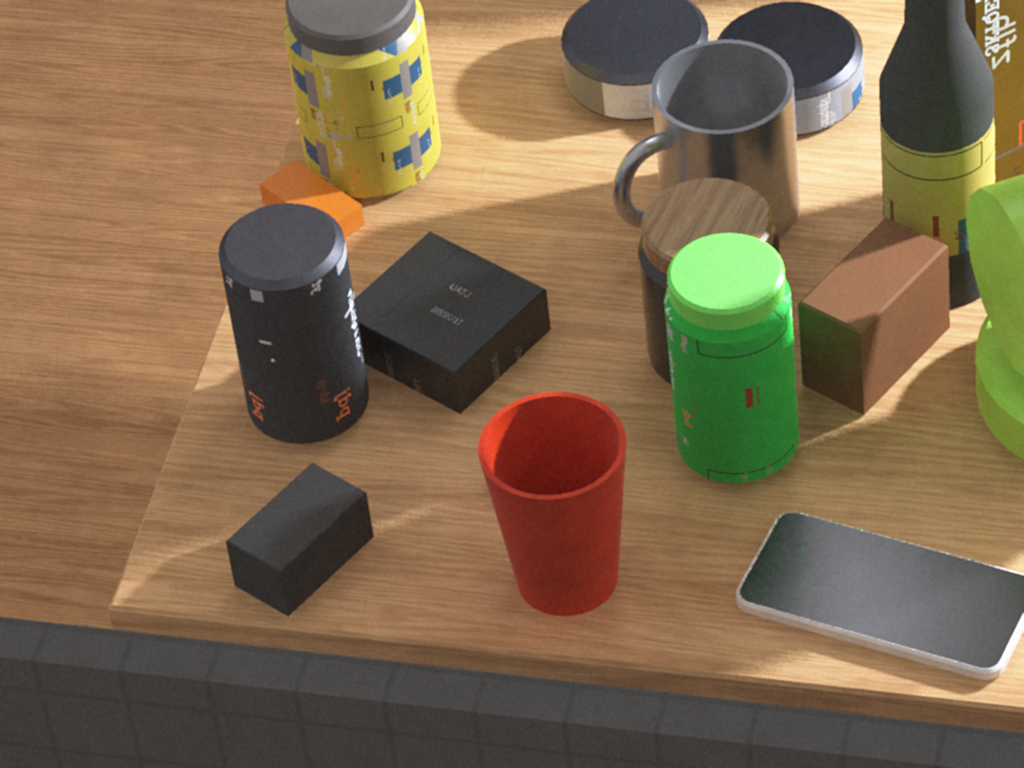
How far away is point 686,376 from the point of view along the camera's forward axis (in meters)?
2.158

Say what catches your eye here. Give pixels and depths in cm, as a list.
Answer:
- jar [731,358]: 213.5 cm
- block [312,193]: 237.3 cm

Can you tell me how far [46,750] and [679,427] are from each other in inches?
24.39

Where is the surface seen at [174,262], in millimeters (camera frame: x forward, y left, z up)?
(3657, 293, 105)

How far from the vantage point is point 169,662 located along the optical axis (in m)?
1.608

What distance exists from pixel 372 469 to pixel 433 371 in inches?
2.46

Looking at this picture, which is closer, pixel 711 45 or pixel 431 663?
pixel 431 663

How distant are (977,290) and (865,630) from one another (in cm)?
25.1

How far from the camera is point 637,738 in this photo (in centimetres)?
156.7

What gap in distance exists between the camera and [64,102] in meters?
3.819

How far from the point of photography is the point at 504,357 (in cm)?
227.3

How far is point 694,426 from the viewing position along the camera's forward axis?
218.2cm

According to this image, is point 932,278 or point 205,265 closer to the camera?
point 932,278

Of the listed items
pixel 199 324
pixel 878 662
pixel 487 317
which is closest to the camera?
pixel 878 662

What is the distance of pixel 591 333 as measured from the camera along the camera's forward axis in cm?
229.6

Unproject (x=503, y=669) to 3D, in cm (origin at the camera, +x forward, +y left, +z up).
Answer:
(215.0, 0.4, -14.6)

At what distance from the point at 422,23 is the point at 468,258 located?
0.138 metres

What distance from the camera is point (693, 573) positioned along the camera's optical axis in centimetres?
216.6
